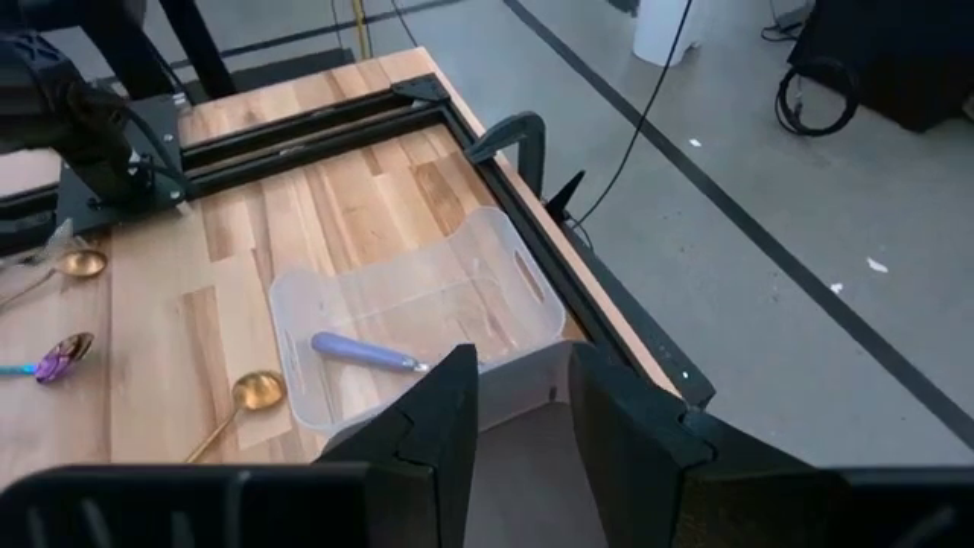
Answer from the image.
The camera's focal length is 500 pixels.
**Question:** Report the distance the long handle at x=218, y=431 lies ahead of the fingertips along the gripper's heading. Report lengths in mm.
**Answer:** 224mm

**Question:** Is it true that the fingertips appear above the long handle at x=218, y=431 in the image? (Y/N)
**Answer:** Y

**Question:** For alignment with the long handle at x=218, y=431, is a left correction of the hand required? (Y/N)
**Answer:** Y

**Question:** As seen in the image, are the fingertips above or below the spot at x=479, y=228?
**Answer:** below

